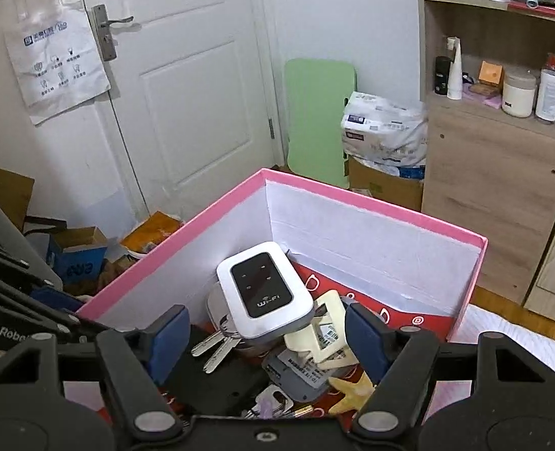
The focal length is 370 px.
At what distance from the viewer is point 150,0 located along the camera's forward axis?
1.14 m

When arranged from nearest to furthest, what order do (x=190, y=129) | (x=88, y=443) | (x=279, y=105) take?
1. (x=88, y=443)
2. (x=190, y=129)
3. (x=279, y=105)

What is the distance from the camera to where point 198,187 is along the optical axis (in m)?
1.62

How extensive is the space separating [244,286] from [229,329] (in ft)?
0.12

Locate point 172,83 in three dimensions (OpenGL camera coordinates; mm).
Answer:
(-398, 547, -1346)

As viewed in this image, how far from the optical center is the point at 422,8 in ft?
2.88

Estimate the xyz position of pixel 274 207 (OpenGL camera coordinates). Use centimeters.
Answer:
(-0.2, 1.7, -36.0)

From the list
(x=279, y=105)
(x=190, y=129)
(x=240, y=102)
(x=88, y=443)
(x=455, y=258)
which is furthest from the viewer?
(x=279, y=105)

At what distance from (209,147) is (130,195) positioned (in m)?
0.42

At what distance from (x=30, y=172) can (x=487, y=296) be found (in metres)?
1.59

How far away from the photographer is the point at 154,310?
28.4cm

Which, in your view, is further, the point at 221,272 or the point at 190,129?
the point at 190,129

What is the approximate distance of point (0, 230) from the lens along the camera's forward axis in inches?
29.43

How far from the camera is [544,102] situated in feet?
2.66

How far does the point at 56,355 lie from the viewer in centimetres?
7.4

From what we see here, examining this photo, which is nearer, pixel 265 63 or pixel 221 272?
pixel 221 272

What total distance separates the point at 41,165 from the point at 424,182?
4.115 ft

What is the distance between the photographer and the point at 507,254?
3.495ft

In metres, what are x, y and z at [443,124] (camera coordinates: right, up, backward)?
(0.487, 0.296, -1.012)

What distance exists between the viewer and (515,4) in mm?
692

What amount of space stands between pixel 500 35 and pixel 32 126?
1.50 meters

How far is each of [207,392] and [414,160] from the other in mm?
1240
